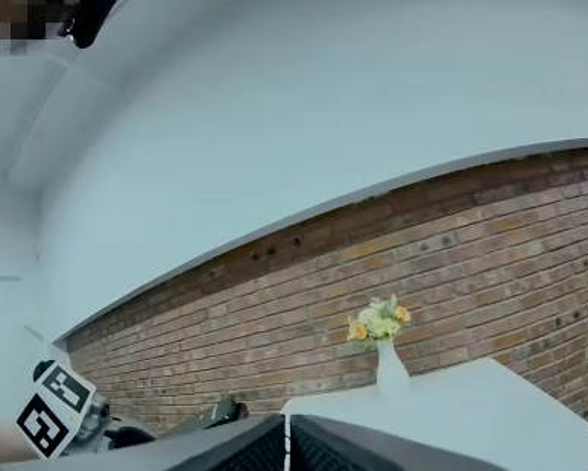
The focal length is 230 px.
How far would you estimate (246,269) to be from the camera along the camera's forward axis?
0.947m

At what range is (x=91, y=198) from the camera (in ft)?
4.072

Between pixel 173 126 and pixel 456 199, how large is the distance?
1.274 m

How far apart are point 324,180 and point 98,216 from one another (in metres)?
1.337

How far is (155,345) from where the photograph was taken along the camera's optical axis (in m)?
1.036

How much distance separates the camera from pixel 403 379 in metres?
0.551

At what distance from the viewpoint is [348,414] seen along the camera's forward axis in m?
0.542

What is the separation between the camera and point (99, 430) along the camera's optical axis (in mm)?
148

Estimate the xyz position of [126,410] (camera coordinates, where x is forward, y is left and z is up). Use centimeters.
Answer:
(103.8, 115.0, -109.9)

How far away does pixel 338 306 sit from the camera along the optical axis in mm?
805

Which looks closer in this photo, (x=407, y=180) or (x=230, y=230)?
(x=407, y=180)

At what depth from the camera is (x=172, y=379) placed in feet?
3.162

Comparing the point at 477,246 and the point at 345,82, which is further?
the point at 345,82

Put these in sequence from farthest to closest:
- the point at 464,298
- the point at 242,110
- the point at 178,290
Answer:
the point at 178,290 → the point at 242,110 → the point at 464,298

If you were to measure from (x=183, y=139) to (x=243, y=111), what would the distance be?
322 millimetres

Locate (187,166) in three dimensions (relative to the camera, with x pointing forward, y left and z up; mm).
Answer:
(986, 462, 319)

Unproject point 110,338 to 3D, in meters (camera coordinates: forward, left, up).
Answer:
(1.179, 1.234, -0.610)

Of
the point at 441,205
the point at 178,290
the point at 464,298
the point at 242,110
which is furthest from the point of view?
the point at 178,290

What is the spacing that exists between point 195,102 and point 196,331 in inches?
43.60

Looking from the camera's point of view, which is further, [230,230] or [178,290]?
[178,290]

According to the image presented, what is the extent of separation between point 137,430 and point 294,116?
0.984 meters

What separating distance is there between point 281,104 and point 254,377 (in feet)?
3.681

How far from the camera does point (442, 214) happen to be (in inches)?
29.98
